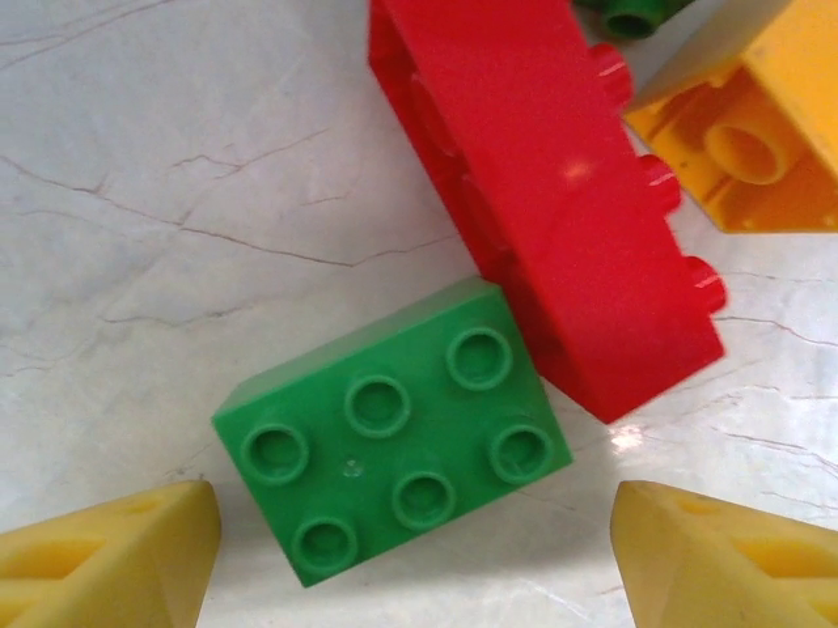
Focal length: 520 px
Query: In image coordinates, is the red lego @ (x=502, y=97) located right or left of the yellow-orange lego @ (x=740, y=111)?
Result: left
Query: Which way across the photo must the red lego @ (x=502, y=97) be dragged so that it reaches the green lego @ (x=368, y=441)? Answer right or left.
Result: left
Query: Does 2 centimeters of forward motion undershoot the yellow-orange lego @ (x=740, y=111), in terms of where the gripper's fingertips end up?
Result: Nope
Query: What vertical direction in the picture is the red lego @ (x=502, y=97) from the green lego @ (x=368, y=441), up or down?
Result: up
